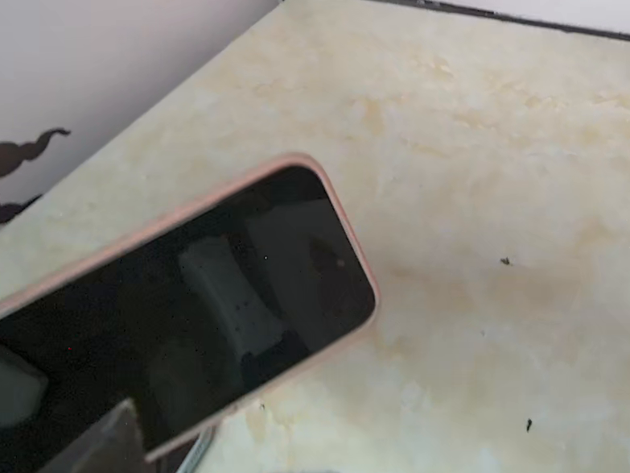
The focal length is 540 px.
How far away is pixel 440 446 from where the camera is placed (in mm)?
364

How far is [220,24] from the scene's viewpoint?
0.861 metres

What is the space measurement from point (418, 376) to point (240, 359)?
20.9 centimetres

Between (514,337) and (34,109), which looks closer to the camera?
(514,337)

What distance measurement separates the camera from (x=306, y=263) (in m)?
0.211

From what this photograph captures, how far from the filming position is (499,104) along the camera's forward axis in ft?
1.721

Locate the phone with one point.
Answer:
(189, 302)

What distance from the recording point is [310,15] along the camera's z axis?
0.782 meters

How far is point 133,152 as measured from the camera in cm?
71.1

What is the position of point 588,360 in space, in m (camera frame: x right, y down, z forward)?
(0.183, 0.076, 0.353)

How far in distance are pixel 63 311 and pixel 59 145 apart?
64.0 centimetres

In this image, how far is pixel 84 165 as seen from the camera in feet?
2.390

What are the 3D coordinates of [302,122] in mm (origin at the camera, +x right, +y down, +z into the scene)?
(-12, -126, 627)

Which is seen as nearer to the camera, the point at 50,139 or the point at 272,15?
the point at 50,139

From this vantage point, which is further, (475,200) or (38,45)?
(38,45)

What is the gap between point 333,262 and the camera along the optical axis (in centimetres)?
21.2

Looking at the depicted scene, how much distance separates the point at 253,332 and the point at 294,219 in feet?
0.140

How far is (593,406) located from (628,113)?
0.264 metres
